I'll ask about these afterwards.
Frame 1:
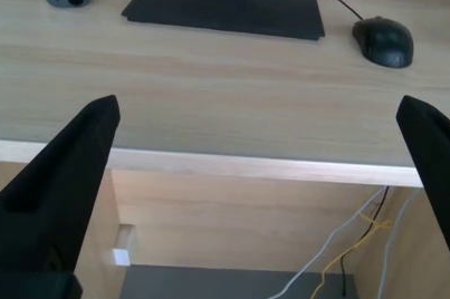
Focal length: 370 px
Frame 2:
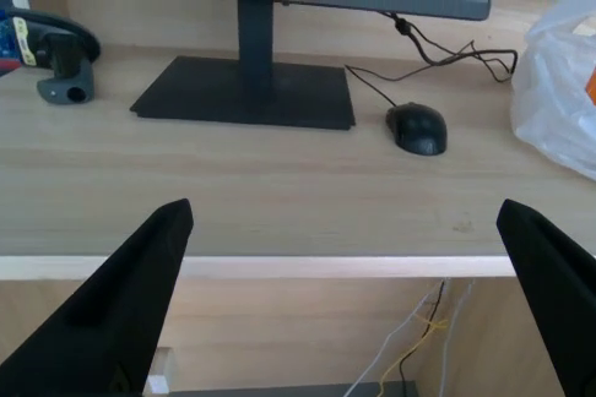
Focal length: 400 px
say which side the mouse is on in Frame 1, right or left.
right
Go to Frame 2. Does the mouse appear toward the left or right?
right
